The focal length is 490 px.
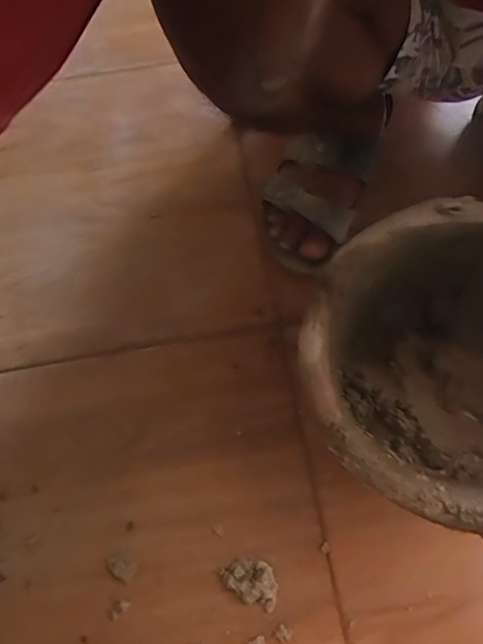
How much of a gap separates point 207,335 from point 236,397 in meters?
0.077

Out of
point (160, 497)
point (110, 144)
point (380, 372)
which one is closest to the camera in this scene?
point (380, 372)

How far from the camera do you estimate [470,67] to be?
45.1 centimetres

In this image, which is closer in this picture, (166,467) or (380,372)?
(380,372)

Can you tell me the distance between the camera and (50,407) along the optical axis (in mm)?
521

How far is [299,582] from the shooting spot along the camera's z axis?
0.467 meters

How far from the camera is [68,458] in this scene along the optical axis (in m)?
0.503

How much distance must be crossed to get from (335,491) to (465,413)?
148mm

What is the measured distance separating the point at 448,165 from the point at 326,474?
418 mm

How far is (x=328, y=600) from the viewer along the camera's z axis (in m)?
0.460

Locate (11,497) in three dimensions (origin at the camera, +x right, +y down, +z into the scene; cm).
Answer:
(-23.0, 17.6, 49.3)

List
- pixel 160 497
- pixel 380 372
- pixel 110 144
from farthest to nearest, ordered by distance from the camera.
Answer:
pixel 110 144 → pixel 160 497 → pixel 380 372

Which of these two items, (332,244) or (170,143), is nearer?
(332,244)

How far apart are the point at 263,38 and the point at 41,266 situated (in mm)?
434

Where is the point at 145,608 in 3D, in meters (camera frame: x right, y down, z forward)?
(-0.090, 0.267, 0.460)

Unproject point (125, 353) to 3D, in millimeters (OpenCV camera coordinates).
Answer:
(-127, 35, 538)

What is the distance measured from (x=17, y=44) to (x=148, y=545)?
1.406 feet

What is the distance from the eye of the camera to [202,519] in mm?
490

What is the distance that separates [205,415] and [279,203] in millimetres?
249

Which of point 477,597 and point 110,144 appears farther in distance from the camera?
point 110,144

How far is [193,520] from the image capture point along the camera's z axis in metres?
0.489

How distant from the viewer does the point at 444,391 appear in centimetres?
44.4

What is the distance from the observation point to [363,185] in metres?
0.558
